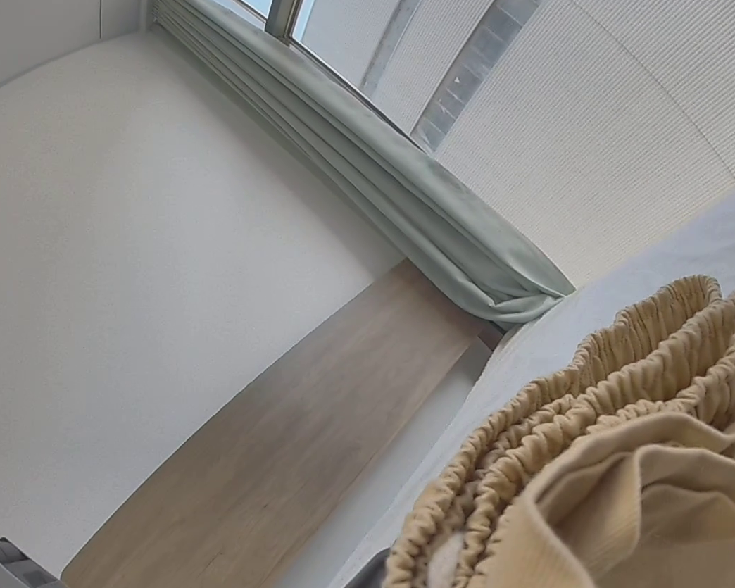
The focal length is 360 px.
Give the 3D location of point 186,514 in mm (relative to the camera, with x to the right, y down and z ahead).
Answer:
(-461, 498, 761)

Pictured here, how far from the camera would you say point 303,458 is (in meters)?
0.90

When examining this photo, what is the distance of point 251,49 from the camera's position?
1381 mm

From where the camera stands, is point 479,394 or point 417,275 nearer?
point 479,394

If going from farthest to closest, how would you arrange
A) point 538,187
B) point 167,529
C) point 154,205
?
point 154,205 > point 538,187 > point 167,529

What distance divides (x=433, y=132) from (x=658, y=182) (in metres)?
0.75

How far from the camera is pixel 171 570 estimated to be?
67.7 centimetres

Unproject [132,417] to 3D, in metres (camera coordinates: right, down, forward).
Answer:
(-0.640, 0.297, 0.886)

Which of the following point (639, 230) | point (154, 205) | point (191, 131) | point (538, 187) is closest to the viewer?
point (639, 230)

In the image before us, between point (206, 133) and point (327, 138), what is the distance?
0.57 metres

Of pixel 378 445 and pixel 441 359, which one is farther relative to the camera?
pixel 441 359

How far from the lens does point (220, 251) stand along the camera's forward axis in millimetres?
1247

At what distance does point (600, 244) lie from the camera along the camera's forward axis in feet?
3.31

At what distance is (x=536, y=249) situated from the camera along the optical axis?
1129 mm

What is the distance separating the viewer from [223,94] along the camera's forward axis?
1.66 m

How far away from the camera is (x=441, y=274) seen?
4.093ft

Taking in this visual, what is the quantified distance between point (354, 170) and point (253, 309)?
0.59 meters

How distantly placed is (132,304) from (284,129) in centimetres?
85.6

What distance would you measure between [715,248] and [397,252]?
3.406 feet

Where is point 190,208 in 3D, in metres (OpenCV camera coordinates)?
(-0.640, -0.316, 1.306)

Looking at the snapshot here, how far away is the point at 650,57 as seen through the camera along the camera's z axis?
2.293ft

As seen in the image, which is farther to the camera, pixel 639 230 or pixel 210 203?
pixel 210 203

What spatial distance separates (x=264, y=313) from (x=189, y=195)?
0.57 metres
